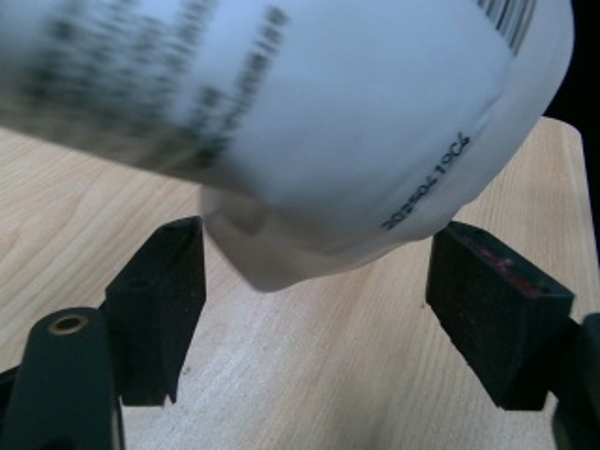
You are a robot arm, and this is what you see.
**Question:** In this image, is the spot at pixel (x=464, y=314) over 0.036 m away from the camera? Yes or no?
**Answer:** yes

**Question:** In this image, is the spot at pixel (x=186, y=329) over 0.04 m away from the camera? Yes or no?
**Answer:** yes

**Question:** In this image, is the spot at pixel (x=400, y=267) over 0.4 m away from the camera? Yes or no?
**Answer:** no

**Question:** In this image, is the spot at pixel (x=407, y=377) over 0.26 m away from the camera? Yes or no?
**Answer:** no

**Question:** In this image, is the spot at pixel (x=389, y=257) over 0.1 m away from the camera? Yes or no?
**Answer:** yes

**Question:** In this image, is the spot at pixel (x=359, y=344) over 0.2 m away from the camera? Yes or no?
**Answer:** no

